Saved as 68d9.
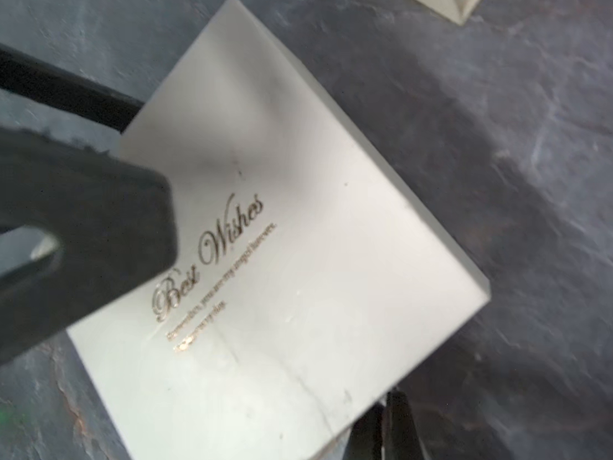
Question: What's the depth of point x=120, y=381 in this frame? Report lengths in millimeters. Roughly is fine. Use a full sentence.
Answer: The distance from the camera to point x=120, y=381 is 109 millimetres.

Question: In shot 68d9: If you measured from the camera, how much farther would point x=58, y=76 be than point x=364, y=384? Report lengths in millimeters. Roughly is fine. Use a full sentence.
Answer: Point x=58, y=76 sits deeper in the scene than point x=364, y=384, by 39 millimetres.

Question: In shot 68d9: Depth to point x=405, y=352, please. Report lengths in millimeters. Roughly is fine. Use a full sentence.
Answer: From where the picture was taken, point x=405, y=352 is about 73 millimetres away.

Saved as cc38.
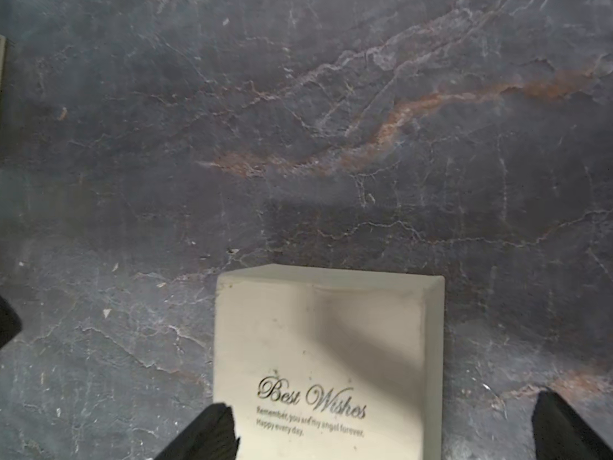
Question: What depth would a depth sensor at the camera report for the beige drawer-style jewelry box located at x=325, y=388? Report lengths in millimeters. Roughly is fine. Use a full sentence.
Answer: The image puts the beige drawer-style jewelry box located at x=325, y=388 at a depth of 125 millimetres.

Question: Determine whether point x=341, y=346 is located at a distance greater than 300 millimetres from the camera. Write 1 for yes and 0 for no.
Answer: 0

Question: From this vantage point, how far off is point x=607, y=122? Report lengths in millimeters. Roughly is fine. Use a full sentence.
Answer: Point x=607, y=122 is at a depth of 110 millimetres.

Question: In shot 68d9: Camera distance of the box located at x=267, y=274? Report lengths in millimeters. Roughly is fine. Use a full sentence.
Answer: The box located at x=267, y=274 appears at a camera distance of 89 millimetres.

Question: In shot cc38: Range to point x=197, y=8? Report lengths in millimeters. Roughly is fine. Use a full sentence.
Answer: The distance from the camera to point x=197, y=8 is 199 millimetres.

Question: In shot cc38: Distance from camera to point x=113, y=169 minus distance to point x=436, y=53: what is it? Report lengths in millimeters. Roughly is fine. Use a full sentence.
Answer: The camera's distance to point x=113, y=169 is greater than its distance to point x=436, y=53 by 89 millimetres.

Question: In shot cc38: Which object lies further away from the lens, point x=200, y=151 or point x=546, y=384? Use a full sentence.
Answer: Between point x=546, y=384 and point x=200, y=151, the one that lies farther from the camera is point x=200, y=151.

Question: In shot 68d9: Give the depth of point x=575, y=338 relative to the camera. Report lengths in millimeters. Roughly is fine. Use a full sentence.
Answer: Point x=575, y=338 lies at roughly 84 millimetres from the camera.

